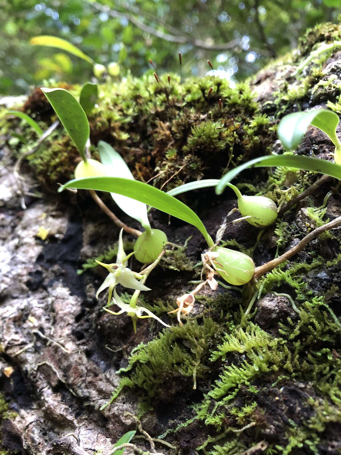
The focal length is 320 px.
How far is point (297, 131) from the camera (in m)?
0.07
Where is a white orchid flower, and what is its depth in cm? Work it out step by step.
Location: (120, 273)
Opposite edges: (108, 302), (122, 229)
Size in the image = sqrt((122 - 108)^2 + (302 - 229)^2) = 74 px
True size: about 2.2 cm
Depth = focal length * true size / size in the image = 320 * 2.2 / 74 = 9.5 cm
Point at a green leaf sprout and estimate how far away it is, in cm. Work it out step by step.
Location: (143, 196)
Opposite edges: (70, 181), (213, 242)
Size in the image = sqrt((213 - 70)^2 + (242 - 181)^2) = 155 px
True size: about 4.2 cm
Depth = focal length * true size / size in the image = 320 * 4.2 / 155 = 8.7 cm
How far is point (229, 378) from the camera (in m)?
0.08
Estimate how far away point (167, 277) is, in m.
0.12
